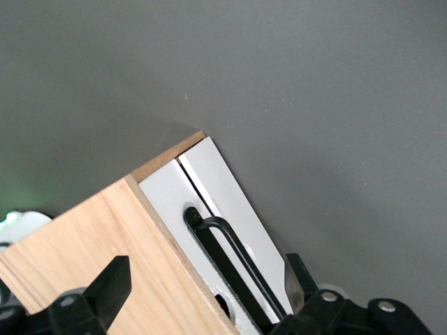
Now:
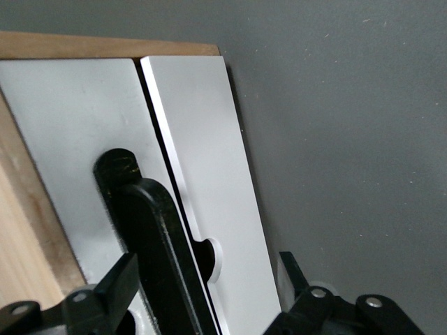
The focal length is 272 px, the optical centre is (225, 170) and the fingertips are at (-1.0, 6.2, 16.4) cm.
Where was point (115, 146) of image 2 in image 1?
[187, 206]
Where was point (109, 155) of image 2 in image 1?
[187, 211]
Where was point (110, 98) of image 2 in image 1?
[175, 182]
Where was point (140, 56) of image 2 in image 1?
[177, 155]
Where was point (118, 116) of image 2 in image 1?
[181, 190]
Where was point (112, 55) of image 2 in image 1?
[168, 160]
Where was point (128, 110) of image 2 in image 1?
[183, 186]
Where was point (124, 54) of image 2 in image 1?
[171, 157]
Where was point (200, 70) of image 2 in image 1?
[203, 149]
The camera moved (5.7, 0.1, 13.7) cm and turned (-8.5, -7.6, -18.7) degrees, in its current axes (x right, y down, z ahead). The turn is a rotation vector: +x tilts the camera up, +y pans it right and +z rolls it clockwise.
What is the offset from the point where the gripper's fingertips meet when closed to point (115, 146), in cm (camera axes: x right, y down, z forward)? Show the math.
Same point in image 1: (187, 206)
Lens distortion: small
Corrected for the turn = (187, 206) rotated by (8.5, 7.6, 18.7) degrees = (220, 158)
Disparity in x = 220 - 115 = 105 px
Pixels from centre = 220 - 225 = -5 px
Depth = (focal length * move right - pixels from centre * move ahead) / disparity = (272 * 5.7 - (-5) * 13.7) / 105 = (1550.4 - (-68.5)) / 105 = 1618.9 / 105 = 15.4 cm
Right of the camera = (x - centre x) * depth / focal length = (115 - 225) * 15.4 / 272 = -6.2 cm
Down from the camera = (y - centre y) * depth / focal length = (146 - 170) * 15.4 / 272 = -1.4 cm
From the fingertips = (right, down, depth) - fingertips = (-6.2, -1.4, 15.4) - (-1.0, 6.2, 16.4) = (-5.2, -7.6, -1.0) cm
Would closing now pinch that exact spot? no
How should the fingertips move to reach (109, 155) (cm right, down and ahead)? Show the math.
Same point in image 1: (187, 211)
Lens distortion: small
Corrected for the turn = (187, 211) rotated by (8.5, 7.6, 18.7) degrees = (219, 163)
Disparity in x = 219 - 109 = 110 px
Pixels from centre = 219 - 225 = -6 px
Depth = (focal length * move right - pixels from centre * move ahead) / disparity = (272 * 5.7 - (-6) * 13.7) / 110 = (1550.4 - (-82.2)) / 110 = 1632.6 / 110 = 14.8 cm
Right of the camera = (x - centre x) * depth / focal length = (109 - 225) * 14.8 / 272 = -6.3 cm
Down from the camera = (y - centre y) * depth / focal length = (155 - 170) * 14.8 / 272 = -0.8 cm
From the fingertips = (right, down, depth) - fingertips = (-6.3, -0.8, 14.8) - (-1.0, 6.2, 16.4) = (-5.3, -7.0, -1.6) cm
Would closing now pinch that exact spot? no
